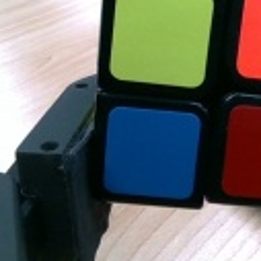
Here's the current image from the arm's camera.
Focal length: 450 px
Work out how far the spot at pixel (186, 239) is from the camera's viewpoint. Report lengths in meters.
Roughly 0.207 m.
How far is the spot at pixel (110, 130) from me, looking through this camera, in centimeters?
Roughly 8.1 cm.
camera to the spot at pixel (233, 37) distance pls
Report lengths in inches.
Roughly 2.9 in.
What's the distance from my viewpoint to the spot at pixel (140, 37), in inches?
Roughly 3.0 in.
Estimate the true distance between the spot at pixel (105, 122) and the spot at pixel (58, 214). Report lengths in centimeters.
Roughly 1.7 cm.
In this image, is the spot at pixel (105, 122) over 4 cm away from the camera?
Yes.
